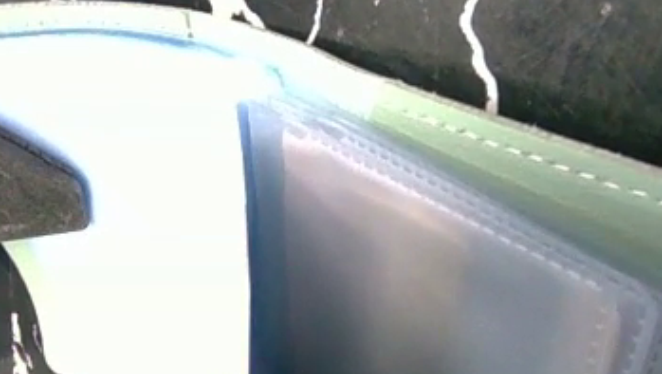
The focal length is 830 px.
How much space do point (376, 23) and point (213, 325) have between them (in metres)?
0.072

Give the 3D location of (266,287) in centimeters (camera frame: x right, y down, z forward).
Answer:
(-1.1, 1.8, 14.2)

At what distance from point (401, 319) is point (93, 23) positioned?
0.075 meters

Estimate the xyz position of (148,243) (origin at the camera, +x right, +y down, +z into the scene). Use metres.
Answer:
(-0.037, 0.012, 0.165)

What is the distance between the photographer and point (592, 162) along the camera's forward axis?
0.330 feet

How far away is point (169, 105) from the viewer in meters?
0.146

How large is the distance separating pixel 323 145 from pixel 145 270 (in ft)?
0.201

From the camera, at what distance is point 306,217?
13.3 cm

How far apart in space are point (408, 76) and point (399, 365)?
4.5 centimetres

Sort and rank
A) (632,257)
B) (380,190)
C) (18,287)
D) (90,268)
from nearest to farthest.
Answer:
(632,257) < (380,190) < (90,268) < (18,287)

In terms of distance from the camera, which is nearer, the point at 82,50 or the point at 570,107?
the point at 570,107

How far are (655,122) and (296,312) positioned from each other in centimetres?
6.8

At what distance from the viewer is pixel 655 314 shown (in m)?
0.098

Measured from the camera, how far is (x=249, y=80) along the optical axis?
0.133 m

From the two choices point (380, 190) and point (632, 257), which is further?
point (380, 190)

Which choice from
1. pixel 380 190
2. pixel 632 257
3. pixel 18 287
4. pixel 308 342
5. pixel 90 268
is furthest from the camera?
pixel 18 287

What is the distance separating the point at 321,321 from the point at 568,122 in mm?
55

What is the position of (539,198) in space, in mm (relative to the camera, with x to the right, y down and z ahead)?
(26, 2, 106)

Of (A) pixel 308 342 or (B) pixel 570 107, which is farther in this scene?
(A) pixel 308 342

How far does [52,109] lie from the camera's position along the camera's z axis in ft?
0.510

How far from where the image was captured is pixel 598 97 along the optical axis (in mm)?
100

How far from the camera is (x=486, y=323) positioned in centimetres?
11.5

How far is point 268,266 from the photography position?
14.1 centimetres
